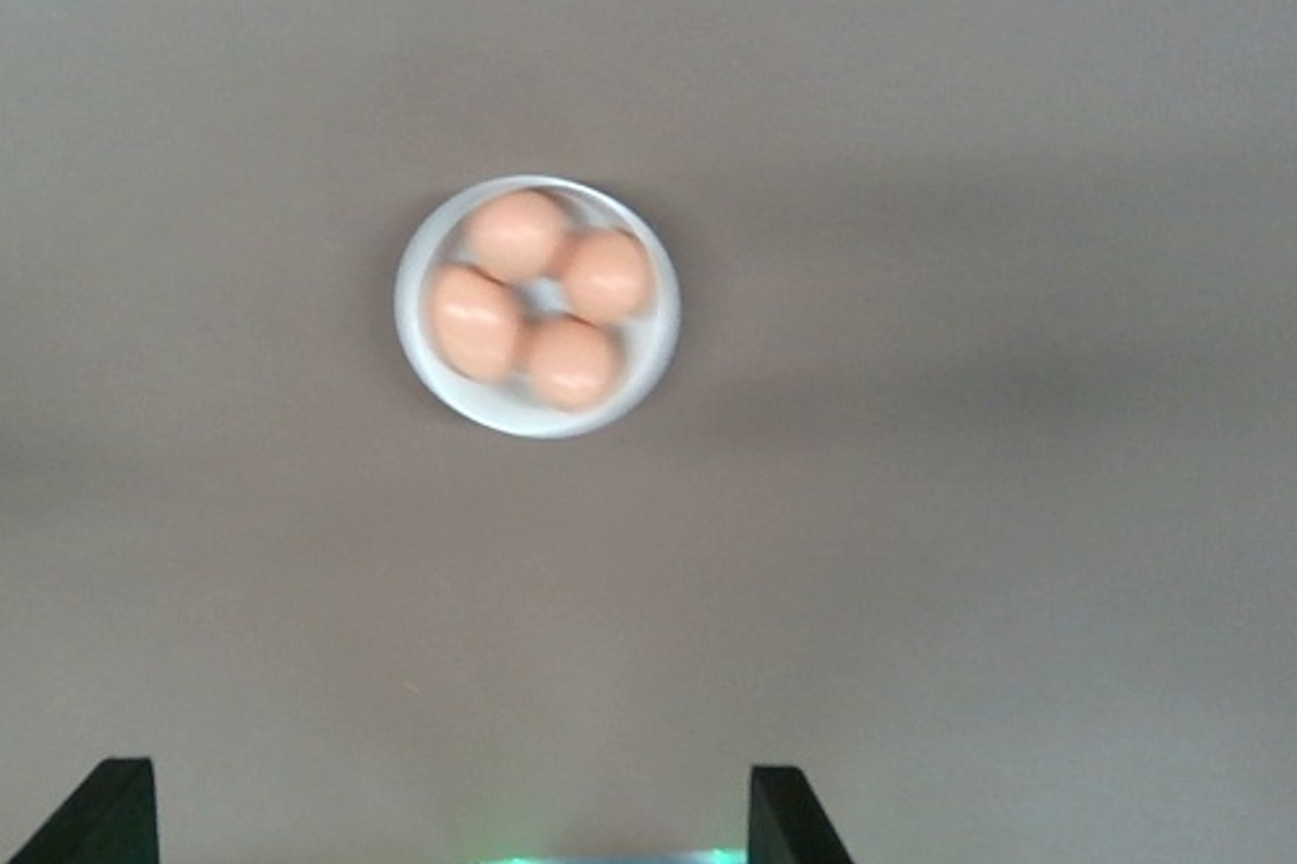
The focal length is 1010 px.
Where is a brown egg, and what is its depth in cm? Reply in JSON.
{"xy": [473, 309], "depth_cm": 45.7}
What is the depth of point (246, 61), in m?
0.45
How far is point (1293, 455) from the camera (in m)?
0.54
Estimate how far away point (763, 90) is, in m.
0.46
